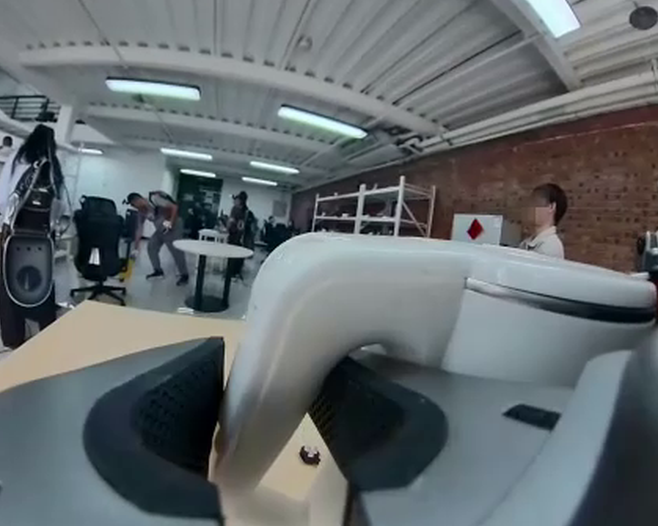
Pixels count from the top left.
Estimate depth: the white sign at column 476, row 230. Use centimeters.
214.5
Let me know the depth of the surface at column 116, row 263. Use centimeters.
173.9
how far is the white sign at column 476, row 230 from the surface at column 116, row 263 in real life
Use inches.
136.4
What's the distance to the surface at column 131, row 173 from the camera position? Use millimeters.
3609
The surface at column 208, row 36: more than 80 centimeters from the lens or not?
Yes.
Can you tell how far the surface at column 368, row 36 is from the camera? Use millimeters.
1559
